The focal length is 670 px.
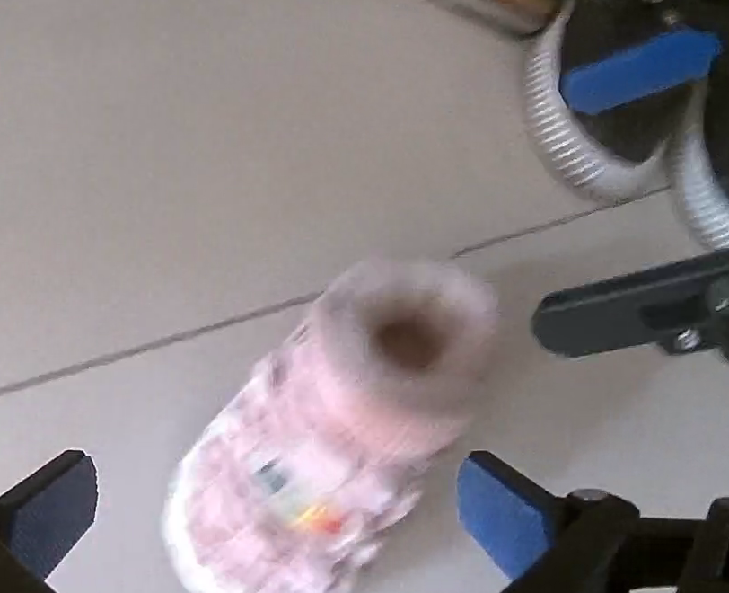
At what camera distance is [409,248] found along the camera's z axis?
330mm

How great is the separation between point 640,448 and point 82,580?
0.27m

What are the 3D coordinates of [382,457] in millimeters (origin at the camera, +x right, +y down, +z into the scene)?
(6, 51, 210)

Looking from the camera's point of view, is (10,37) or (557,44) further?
(557,44)

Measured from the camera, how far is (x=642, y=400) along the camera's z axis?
1.100ft

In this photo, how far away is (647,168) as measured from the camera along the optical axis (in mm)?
387

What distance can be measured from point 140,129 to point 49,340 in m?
0.12

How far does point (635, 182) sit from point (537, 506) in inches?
13.03

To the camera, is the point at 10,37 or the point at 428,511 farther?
the point at 10,37

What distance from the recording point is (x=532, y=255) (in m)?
0.35

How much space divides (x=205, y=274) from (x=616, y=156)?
0.825 feet

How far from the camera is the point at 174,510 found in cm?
23.4

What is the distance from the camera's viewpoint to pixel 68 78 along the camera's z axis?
0.32 metres

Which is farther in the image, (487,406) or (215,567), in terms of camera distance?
(487,406)

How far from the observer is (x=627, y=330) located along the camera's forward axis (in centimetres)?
15.0

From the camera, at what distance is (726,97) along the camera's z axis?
41.4 centimetres

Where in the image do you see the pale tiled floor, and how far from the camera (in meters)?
(13,92), 0.304 meters

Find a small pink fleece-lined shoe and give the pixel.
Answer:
[329,452]

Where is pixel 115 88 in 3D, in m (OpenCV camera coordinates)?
(-0.129, -0.110, 0.324)
